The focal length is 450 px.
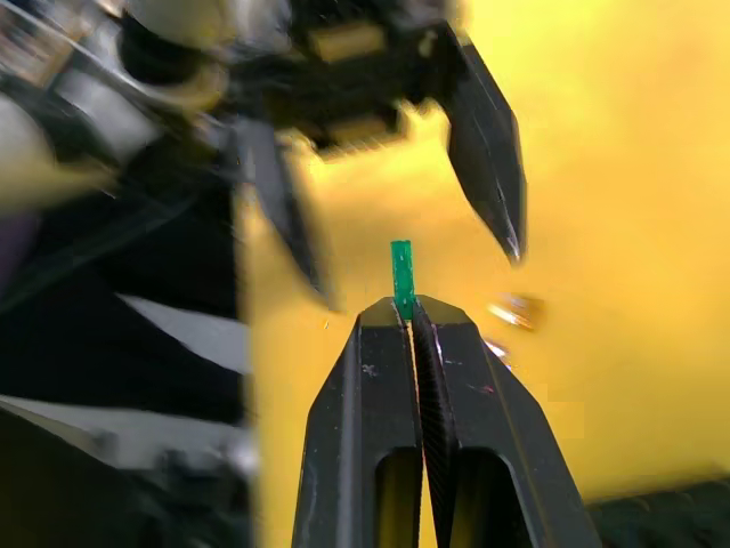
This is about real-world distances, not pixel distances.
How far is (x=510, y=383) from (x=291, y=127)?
120 millimetres

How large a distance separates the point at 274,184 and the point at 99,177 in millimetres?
213

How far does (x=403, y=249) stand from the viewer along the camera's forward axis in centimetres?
10.2

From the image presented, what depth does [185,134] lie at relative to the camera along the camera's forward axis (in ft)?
0.931

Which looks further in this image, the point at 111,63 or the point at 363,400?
the point at 111,63

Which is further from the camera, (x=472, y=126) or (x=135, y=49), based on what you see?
(x=135, y=49)

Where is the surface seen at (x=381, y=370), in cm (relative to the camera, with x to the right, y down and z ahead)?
(0.3, 1.5, 6.7)

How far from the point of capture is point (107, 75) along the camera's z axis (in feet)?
0.845

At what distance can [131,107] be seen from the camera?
0.265m

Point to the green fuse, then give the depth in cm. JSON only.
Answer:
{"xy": [399, 277], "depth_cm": 9.9}

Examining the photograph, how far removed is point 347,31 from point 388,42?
1.4 cm

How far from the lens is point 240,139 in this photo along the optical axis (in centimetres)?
13.9

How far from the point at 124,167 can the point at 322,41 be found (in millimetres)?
210

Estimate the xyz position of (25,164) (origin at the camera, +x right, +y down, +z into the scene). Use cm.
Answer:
(-19.9, -6.1, 26.0)

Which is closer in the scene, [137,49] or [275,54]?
[275,54]

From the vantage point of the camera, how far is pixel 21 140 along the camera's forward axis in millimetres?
254

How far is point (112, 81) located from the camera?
0.258 m

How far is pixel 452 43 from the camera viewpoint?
139 mm
